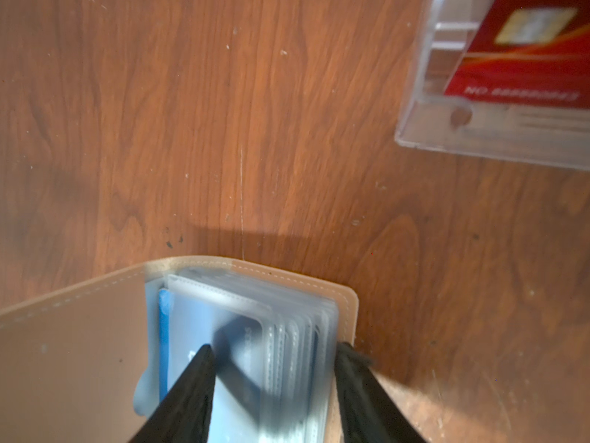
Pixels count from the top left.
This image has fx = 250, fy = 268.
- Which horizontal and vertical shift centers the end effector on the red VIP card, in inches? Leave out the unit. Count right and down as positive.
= [+2.5, -3.7]
